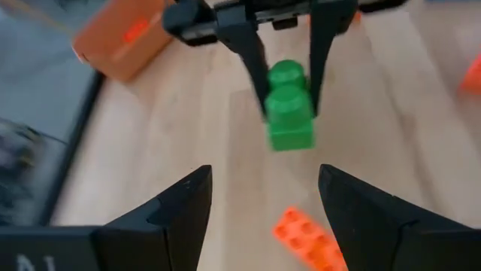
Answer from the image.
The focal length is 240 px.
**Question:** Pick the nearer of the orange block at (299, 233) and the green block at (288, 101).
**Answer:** the green block

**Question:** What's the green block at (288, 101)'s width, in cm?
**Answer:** roughly 2.8 cm

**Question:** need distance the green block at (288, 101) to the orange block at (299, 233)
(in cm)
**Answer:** roughly 11.9 cm

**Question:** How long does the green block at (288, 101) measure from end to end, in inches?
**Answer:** roughly 2.6 in

